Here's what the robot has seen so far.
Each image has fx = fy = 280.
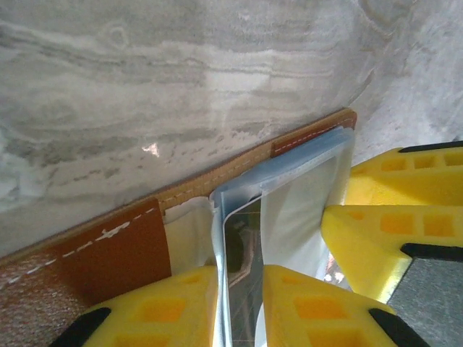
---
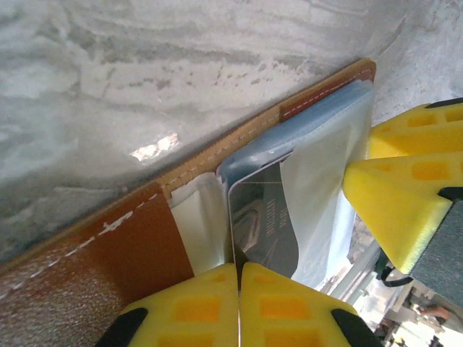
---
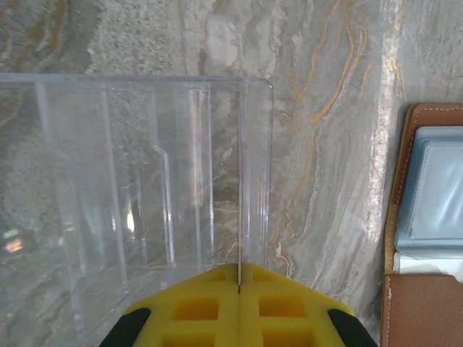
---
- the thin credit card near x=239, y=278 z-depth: 7.8 cm
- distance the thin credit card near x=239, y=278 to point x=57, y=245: 13.5 cm
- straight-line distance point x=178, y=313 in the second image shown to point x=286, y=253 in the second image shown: 5.4 cm
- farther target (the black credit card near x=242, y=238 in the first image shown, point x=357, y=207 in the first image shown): Point x=357, y=207 in the first image shown
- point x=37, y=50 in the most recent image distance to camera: 13.7 cm
